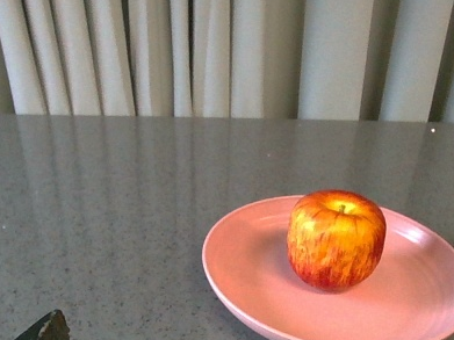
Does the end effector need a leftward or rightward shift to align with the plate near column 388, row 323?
right
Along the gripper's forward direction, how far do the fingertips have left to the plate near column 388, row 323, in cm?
16.0 centimeters
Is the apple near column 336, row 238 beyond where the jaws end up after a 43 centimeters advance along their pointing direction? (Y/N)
N
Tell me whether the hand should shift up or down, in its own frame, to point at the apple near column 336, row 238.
down
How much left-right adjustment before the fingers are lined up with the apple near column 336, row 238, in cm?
7.3 centimeters to the right
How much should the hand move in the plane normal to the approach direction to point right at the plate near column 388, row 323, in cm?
11.1 centimeters to the right, then 15.0 centimeters down
